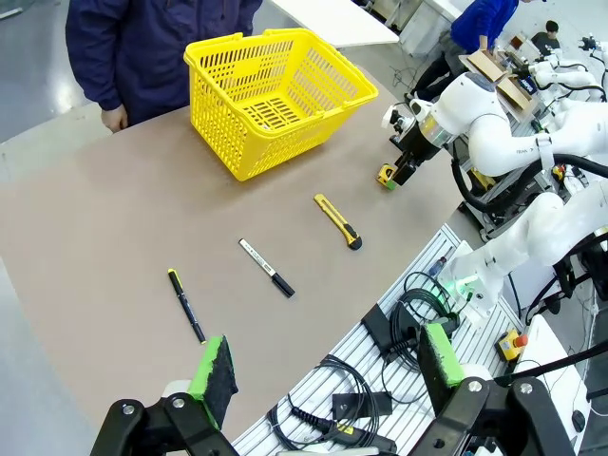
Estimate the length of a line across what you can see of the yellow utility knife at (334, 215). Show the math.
Physical span ≈ 14.3 cm
Opposite edges: (319, 194), (358, 247)
Apparent span = √((358 − 319)² + (247 − 194)²) = 66 px
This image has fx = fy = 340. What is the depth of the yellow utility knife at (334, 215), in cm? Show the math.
Depth = focal length × physical span ÷ apparent span = 340 × 14.3 ÷ 66 = 73.7 cm
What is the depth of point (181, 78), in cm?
75.6
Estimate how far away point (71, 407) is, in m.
0.934
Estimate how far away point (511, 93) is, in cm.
180.6
